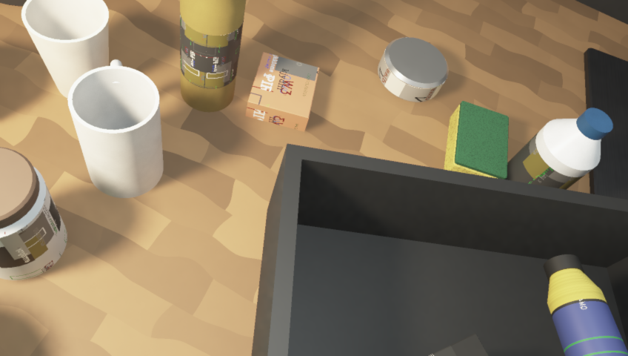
Operator: Please estimate how far the sponge seen at [478, 142] lies from the bottle seen at [561, 151]. (in millimeters)
Robot: 95
Operator: Please estimate how far the can seen at [412, 69] lies from the mug seen at [118, 107]. (in millimeters)
Robot: 344
Operator: Please estimate how far the spot at [115, 53] lies from the spot at [132, 81]. (in millimeters)
Robot: 159
Operator: Please estimate how far the spot at [224, 28] lies from the spot at [489, 249]. (in millimeters)
Robot: 353
Operator: Please estimate how far the spot at [89, 147] lies from the spot at [56, 21]. (in millimeters)
Robot: 166
Operator: Where along the depth axis is the can seen at [412, 69], counting from the camera (millimeters)?
Robot: 621
Operator: Out of the sponge seen at [478, 142] and the mug seen at [118, 107], which one is the farther away?
Robot: sponge
